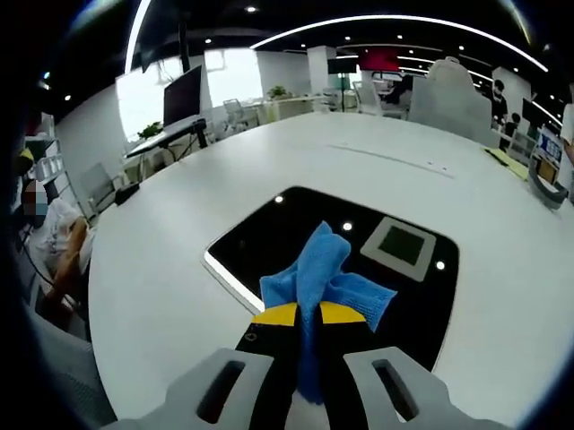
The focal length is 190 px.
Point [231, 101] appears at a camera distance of 3.238 metres.
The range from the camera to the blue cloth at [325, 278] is 0.116 metres.
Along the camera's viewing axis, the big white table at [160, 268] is 0.174 metres out.
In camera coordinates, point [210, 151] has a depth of 0.543 metres.
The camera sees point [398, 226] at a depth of 0.181 metres.
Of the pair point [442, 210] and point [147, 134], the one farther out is point [147, 134].
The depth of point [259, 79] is 4.166 metres.
